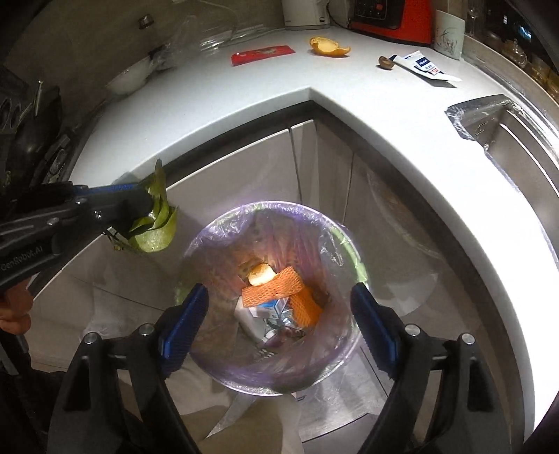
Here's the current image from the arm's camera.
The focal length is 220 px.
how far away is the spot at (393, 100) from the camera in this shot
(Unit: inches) 6.9
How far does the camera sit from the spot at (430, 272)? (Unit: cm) 17.3
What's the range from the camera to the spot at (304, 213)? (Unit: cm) 30.3
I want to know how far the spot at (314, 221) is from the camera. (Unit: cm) 29.5
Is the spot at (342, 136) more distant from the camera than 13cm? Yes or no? yes
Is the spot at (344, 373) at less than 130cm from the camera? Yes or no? yes
